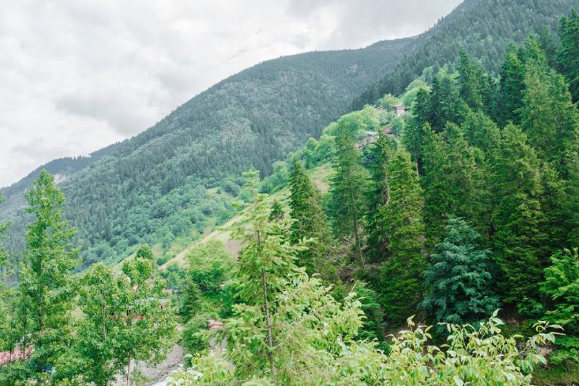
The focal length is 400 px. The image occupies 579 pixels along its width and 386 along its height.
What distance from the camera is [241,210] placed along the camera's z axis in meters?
6.03

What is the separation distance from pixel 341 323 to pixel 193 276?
53428mm

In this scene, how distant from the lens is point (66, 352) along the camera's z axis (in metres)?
18.6

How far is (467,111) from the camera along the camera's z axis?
47308 millimetres

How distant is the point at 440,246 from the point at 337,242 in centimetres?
1750

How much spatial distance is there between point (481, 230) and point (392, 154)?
43.2 feet

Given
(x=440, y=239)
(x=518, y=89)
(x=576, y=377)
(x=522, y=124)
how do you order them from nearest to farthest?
(x=576, y=377) → (x=440, y=239) → (x=522, y=124) → (x=518, y=89)

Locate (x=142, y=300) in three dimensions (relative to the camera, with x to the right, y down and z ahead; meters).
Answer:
(-8.05, 5.83, 21.51)

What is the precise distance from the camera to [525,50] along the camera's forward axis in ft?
189

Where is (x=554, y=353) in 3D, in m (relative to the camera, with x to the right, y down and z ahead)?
(16.02, 9.72, 25.98)

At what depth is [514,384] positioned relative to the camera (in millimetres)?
5415

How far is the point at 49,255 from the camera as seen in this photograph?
62.4 feet

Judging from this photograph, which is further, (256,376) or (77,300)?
(77,300)

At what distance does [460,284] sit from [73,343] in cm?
2376

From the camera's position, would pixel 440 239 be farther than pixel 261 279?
Yes

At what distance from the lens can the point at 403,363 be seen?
252 inches

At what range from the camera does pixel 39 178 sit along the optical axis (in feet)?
65.0

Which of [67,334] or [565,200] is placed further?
[565,200]

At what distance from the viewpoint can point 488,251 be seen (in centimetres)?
2910

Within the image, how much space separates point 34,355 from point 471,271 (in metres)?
26.7

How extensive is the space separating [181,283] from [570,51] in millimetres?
61418

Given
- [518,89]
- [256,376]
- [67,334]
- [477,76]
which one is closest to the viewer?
[256,376]

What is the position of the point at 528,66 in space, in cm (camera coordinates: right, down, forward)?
(2581, -1380, 4487)
